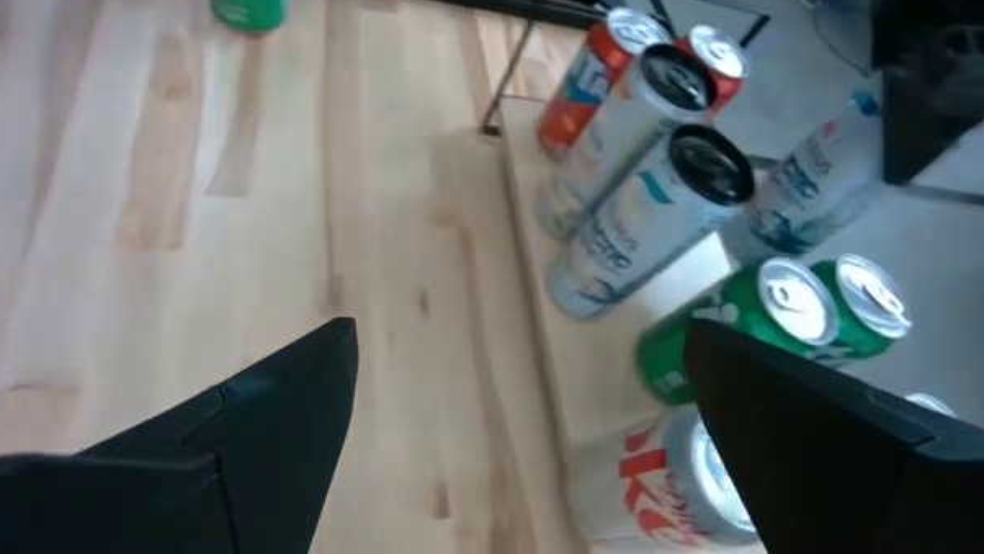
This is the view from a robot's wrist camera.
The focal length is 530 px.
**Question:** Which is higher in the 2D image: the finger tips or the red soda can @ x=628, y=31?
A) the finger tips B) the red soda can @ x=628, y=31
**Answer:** B) the red soda can @ x=628, y=31

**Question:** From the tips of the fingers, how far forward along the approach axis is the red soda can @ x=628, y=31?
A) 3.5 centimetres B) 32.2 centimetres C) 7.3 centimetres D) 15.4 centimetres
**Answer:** B) 32.2 centimetres

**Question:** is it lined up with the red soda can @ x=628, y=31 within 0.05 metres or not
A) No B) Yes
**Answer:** A) No

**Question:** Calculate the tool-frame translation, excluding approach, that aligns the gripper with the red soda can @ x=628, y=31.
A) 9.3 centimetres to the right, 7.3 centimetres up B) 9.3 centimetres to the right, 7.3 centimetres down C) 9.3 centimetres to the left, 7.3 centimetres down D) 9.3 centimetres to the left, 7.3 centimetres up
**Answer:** A) 9.3 centimetres to the right, 7.3 centimetres up

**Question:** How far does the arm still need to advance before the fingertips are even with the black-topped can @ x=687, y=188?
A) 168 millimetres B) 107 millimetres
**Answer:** A) 168 millimetres

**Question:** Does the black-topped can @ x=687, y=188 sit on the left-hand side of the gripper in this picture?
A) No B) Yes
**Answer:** A) No

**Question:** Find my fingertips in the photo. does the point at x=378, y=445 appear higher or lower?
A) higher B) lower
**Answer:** B) lower

